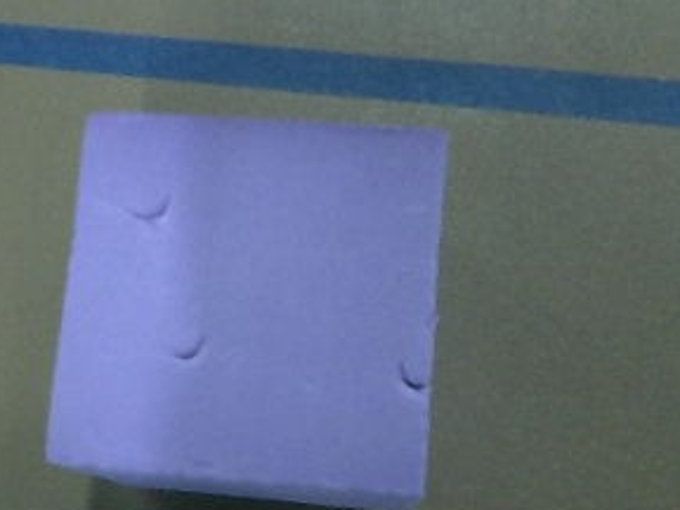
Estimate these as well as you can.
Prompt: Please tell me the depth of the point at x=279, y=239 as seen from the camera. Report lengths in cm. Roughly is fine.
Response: The point at x=279, y=239 sits 18 centimetres from the camera.

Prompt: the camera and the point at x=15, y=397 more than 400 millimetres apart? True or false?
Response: false

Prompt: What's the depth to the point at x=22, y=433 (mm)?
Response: The point at x=22, y=433 lies at roughly 232 millimetres from the camera.

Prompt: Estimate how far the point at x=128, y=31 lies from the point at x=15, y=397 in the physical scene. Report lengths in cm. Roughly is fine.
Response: The real-world distance between the point at x=15, y=397 and the point at x=128, y=31 is approximately 9 centimetres.

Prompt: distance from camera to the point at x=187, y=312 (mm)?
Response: The camera is separated from the point at x=187, y=312 by 177 millimetres.

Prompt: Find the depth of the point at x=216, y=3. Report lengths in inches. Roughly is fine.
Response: The depth of the point at x=216, y=3 is 10 inches.

